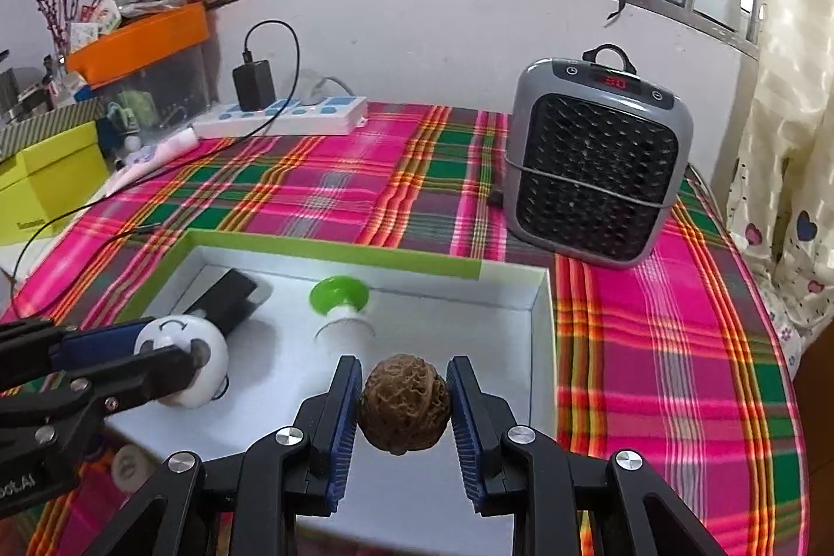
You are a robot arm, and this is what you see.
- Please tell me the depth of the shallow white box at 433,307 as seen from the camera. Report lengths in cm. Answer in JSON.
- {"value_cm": 21.4}
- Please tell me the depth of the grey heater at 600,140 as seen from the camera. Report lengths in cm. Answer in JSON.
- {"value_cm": 17.3}
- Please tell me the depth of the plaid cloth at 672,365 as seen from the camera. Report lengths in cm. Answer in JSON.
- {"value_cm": 17.4}
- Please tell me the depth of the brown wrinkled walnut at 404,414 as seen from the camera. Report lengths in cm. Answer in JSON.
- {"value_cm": 9.7}
